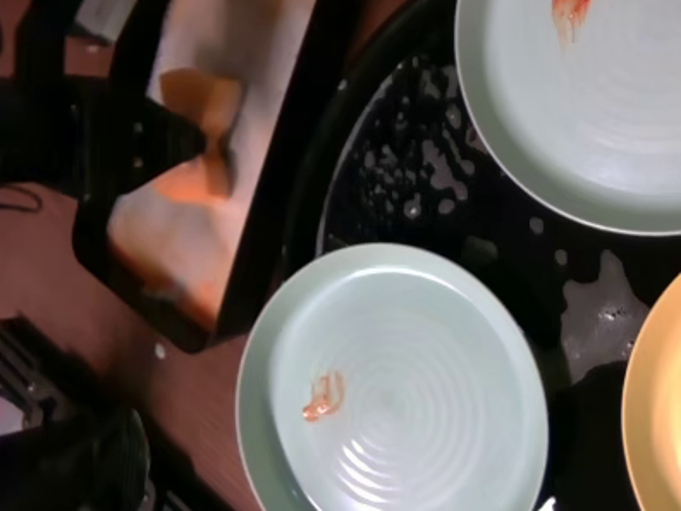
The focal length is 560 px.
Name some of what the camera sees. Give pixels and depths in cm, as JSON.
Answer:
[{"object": "wet tray", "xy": [411, 119], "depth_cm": 32.1}, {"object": "mint plates", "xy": [394, 401], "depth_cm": 31.4}]

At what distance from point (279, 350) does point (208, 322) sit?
0.086m

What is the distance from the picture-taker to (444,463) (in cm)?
29.7

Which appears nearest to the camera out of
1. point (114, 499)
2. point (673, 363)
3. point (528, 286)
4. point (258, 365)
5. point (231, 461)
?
point (114, 499)

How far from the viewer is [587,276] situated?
0.259 metres

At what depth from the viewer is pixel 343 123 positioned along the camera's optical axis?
1.116 feet

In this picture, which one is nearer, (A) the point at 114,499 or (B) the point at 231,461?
(A) the point at 114,499

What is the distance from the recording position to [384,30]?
311 millimetres

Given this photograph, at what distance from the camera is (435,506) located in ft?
0.982

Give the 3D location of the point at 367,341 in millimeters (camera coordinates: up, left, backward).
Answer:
(-49, -16, -321)

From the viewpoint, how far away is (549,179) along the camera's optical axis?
26.1 cm

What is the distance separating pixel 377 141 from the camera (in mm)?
335

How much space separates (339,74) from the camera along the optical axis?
0.342m

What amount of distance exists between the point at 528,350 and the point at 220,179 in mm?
241

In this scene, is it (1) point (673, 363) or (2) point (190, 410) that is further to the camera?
(2) point (190, 410)

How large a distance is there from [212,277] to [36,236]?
0.912ft

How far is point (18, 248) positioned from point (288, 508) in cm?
43.7

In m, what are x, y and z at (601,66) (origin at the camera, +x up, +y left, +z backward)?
(0.088, -0.120, -0.244)
